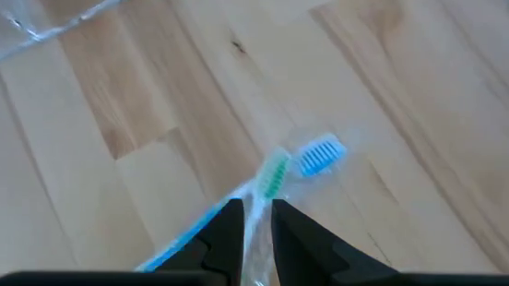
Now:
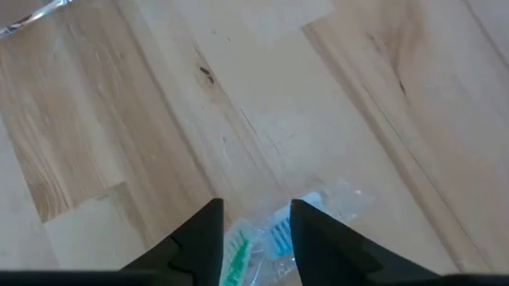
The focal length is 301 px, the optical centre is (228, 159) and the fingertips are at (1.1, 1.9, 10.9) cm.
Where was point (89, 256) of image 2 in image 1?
[154, 189]
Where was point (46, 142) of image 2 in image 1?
[114, 100]
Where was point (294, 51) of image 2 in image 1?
[304, 29]
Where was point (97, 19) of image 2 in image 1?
[151, 9]
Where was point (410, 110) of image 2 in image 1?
[396, 73]
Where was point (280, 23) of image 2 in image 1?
[292, 8]
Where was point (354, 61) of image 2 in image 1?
[350, 36]
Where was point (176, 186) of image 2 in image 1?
[218, 130]
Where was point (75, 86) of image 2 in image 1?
[136, 58]
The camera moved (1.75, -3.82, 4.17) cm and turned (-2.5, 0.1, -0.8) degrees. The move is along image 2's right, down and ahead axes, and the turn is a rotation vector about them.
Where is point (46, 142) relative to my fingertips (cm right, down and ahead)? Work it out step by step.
Same point in image 1: (114, 100)
Lens distortion: small
Corrected for the turn = (114, 100) rotated by (2.5, -0.1, 0.8) degrees = (113, 85)
Disparity in x = 113 - 46 = 67 px
Pixels from centre = 113 - 228 = -115 px
Depth = (focal length * move right - pixels from centre * move ahead) / disparity = (301 * 1.75 - (-115) * 4.17) / 67 = (526.75 - (-479.55)) / 67 = 1006.3 / 67 = 15.0 cm
Right of the camera = (x - centre x) * depth / focal length = (46 - 228) * 15.0 / 301 = -9.1 cm
Down from the camera = (y - centre y) * depth / focal length = (142 - 159) * 15.0 / 301 = -0.8 cm
Offset = (right, down, depth) - fingertips = (-9.1, -0.8, 15.0) - (1.1, 1.9, 10.9) = (-10.2, -2.7, 4.1) cm
Between the fingers? no
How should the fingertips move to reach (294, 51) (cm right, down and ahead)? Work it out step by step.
Same point in image 1: (304, 29)
Lens distortion: small
Corrected for the turn = (304, 29) rotated by (2.5, -0.1, 0.8) degrees = (307, 14)
Disparity in y = 14 - 51 = -37 px
Pixels from centre = 14 - 159 = -145 px
Depth = (focal length * move down - pixels from centre * move ahead) / disparity = (301 * (-3.82) - (-145) * 4.17) / (-37) = (-1149.82 - (-604.65)) / (-37) = -545.17 / (-37) = 14.7 cm
Right of the camera = (x - centre x) * depth / focal length = (294 - 228) * 14.7 / 301 = 3.2 cm
Down from the camera = (y - centre y) * depth / focal length = (51 - 159) * 14.7 / 301 = -5.3 cm
Offset = (right, down, depth) - fingertips = (3.2, -5.3, 14.7) - (1.1, 1.9, 10.9) = (2.1, -7.2, 3.8) cm
Between the fingers? no
